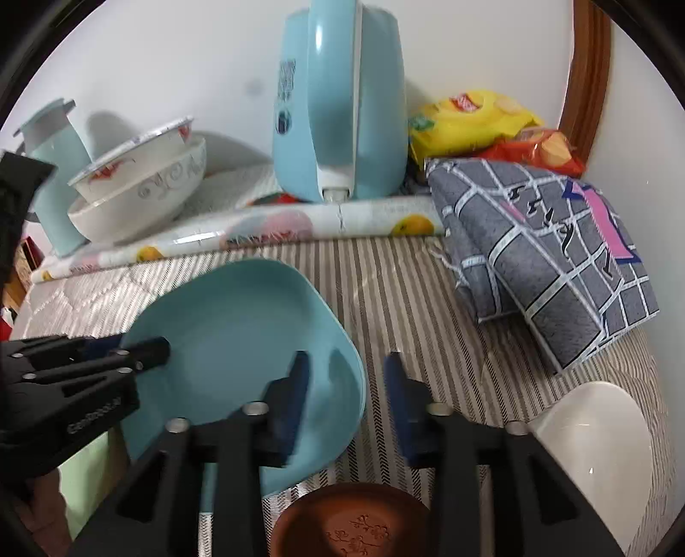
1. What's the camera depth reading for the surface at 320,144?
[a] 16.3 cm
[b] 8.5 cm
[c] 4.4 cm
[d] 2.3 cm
[a] 16.3 cm
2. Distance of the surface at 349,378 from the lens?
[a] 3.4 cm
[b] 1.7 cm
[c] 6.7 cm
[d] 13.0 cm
[d] 13.0 cm
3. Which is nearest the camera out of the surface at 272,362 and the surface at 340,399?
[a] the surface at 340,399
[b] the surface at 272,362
[a] the surface at 340,399
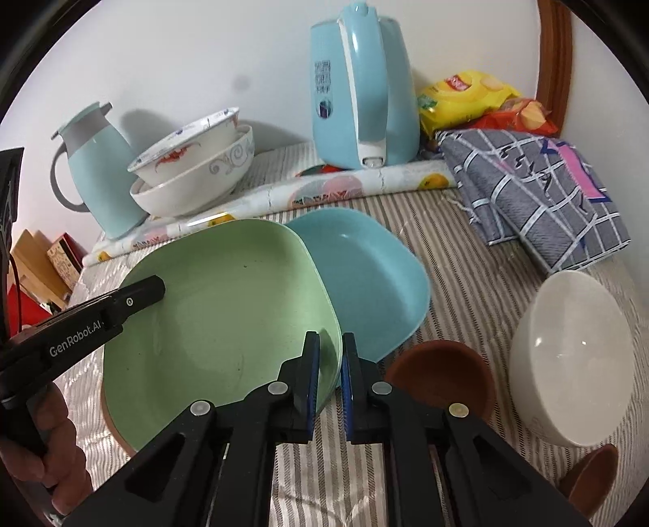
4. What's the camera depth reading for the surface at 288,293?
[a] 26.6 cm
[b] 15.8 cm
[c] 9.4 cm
[b] 15.8 cm
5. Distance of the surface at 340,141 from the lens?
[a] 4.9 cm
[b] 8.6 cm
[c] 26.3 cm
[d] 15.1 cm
[c] 26.3 cm
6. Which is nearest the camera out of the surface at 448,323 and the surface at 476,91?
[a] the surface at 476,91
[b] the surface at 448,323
[b] the surface at 448,323
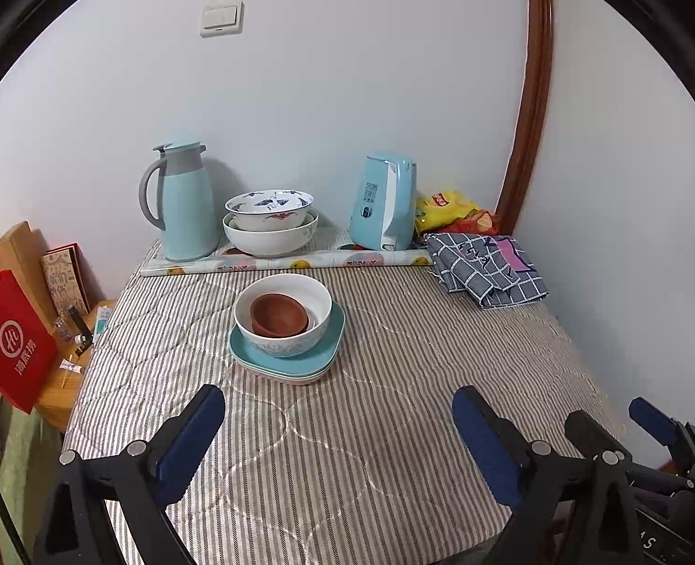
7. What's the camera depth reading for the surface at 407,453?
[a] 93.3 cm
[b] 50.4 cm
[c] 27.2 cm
[c] 27.2 cm
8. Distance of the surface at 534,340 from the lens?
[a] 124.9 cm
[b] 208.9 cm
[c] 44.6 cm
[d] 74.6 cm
[c] 44.6 cm
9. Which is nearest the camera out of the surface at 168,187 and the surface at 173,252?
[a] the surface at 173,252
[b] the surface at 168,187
[b] the surface at 168,187
